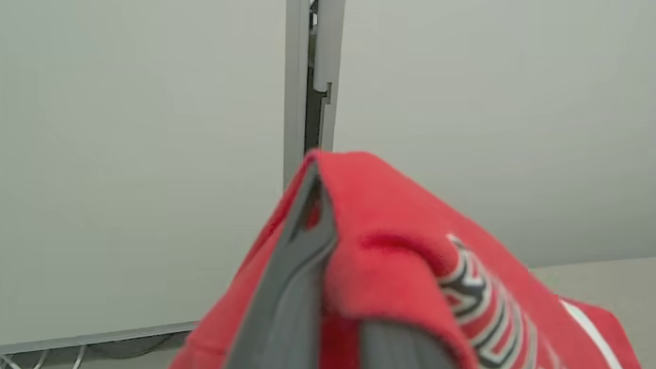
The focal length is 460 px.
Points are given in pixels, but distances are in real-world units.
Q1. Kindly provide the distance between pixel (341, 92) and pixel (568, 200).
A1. 50.7cm

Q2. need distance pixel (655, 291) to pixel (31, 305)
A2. 86.0cm

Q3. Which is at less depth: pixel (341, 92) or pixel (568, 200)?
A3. pixel (341, 92)

